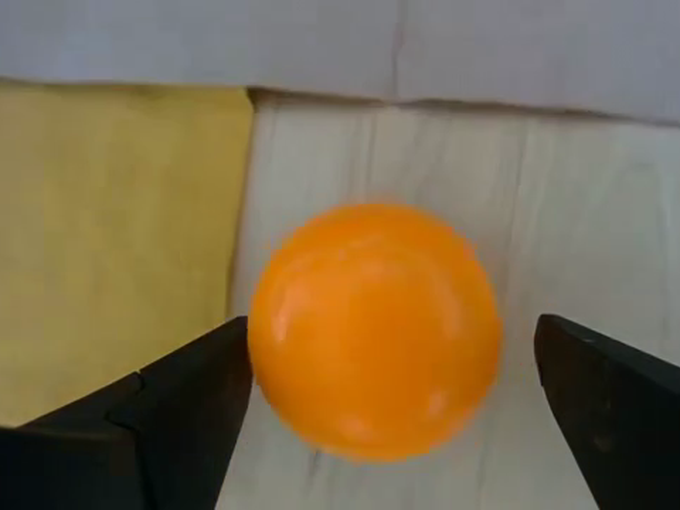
**Homework: given the wrist camera view, must the robot's hand move up or down to point directly at the orange ball?**
Up from the camera's view.

